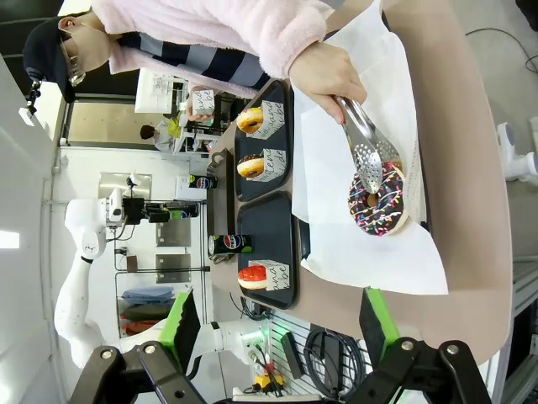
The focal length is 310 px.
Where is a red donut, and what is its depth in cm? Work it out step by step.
Location: (253, 276)
Edge pixels: (252, 263), (252, 289)
Size in pixels = 289 − 263 = 26 px
Real size ≈ 5.4 cm
Depth = focal length × real size ÷ size in pixels = 310 × 5.4 ÷ 26 = 64.4 cm
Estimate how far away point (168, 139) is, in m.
3.229
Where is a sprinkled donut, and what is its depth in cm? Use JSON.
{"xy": [378, 209], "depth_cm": 34.5}
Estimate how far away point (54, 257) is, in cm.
326.1
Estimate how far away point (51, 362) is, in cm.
283.7
